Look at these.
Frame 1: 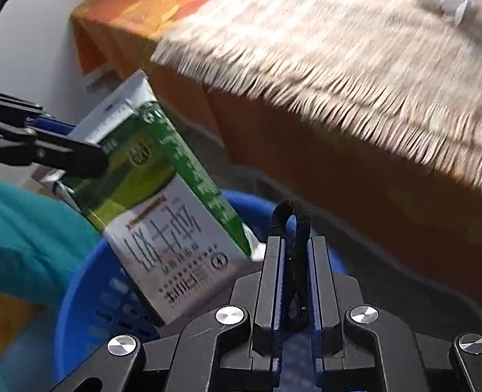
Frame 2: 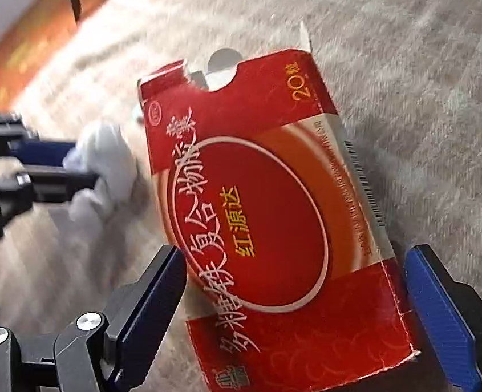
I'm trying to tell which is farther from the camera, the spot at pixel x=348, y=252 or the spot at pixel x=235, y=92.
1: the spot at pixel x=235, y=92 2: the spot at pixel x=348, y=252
1
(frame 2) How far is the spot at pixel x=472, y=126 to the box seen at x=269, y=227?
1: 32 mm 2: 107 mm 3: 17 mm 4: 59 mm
2
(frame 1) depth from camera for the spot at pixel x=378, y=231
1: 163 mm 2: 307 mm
2
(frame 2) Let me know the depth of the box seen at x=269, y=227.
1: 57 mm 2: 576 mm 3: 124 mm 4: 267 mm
3
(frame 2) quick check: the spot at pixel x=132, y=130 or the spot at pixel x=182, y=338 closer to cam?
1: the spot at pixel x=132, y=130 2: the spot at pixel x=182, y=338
2
